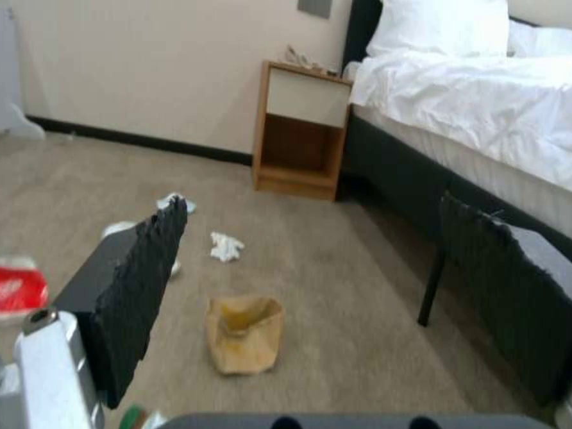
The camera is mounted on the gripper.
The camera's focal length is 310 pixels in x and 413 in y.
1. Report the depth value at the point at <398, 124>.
1030mm
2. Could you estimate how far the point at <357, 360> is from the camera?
729mm
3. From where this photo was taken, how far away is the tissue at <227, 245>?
982mm
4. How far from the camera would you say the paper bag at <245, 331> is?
673mm
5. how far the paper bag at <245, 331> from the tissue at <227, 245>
344mm
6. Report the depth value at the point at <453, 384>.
721mm
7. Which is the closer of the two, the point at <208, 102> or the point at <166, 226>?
the point at <166, 226>
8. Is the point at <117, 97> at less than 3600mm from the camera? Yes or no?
yes
